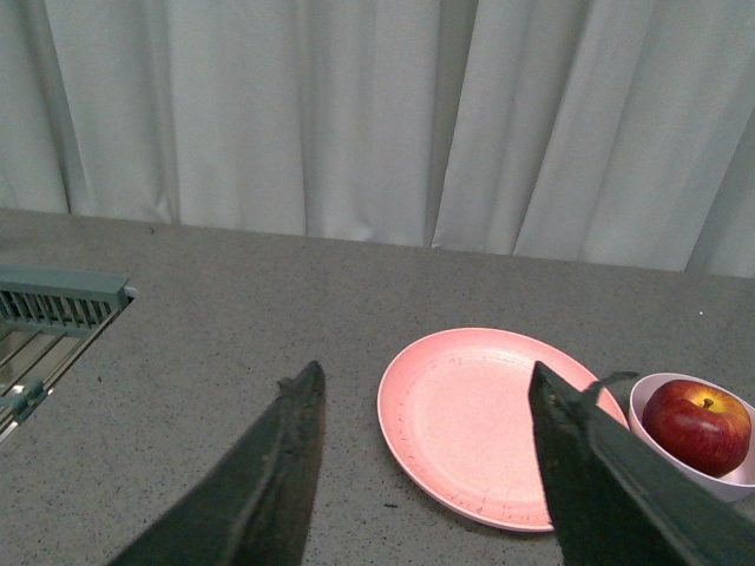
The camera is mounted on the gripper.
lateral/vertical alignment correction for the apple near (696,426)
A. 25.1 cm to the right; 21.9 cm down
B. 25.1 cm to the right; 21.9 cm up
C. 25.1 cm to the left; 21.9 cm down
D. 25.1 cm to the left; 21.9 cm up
A. 25.1 cm to the right; 21.9 cm down
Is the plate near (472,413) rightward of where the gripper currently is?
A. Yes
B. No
A. Yes
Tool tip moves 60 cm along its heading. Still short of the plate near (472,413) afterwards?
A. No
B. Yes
A. No
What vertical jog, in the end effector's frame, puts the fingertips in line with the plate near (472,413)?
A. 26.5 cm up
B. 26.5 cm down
B. 26.5 cm down
